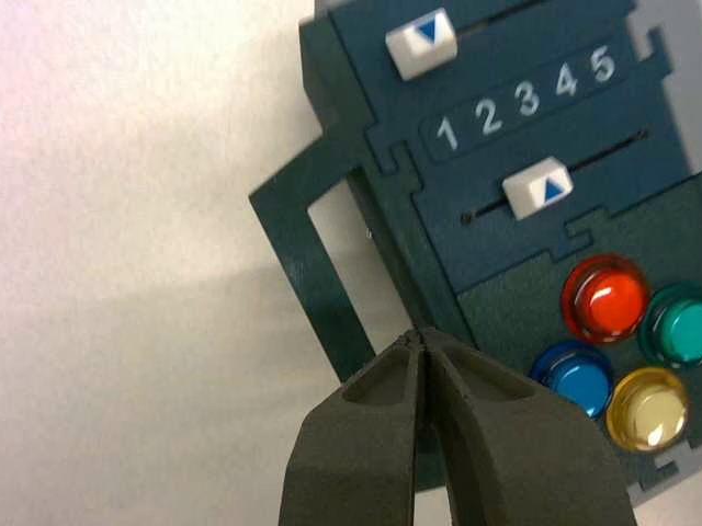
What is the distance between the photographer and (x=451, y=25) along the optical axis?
15.2cm

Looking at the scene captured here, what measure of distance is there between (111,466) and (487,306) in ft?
0.676

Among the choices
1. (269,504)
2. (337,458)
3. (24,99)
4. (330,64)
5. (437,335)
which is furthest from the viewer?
(269,504)

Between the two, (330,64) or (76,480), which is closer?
(330,64)

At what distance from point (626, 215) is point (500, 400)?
0.375 ft

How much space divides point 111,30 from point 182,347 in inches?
6.04

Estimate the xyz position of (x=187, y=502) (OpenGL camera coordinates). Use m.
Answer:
(-0.084, -0.124, -0.251)

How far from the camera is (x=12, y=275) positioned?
0.236 meters

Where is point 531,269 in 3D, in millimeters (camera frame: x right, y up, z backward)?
(64, -2, -163)

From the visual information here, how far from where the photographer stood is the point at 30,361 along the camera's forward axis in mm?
239

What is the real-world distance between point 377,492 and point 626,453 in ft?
0.500

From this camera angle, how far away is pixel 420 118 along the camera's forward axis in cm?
15.5

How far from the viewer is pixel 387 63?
15.2cm

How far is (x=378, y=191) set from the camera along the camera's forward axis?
0.514 feet

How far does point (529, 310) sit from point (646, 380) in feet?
0.175

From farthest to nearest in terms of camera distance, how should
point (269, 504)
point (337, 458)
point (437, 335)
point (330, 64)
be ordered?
point (269, 504) → point (330, 64) → point (437, 335) → point (337, 458)

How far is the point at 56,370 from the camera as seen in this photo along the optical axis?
24.0cm

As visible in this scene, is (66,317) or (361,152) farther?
(66,317)

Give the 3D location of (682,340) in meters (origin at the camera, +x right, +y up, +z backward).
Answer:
(0.120, -0.028, -0.161)

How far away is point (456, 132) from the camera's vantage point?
0.156 m

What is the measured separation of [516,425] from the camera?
0.075 meters

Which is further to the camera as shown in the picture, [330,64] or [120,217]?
[120,217]

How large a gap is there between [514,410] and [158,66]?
0.740 feet
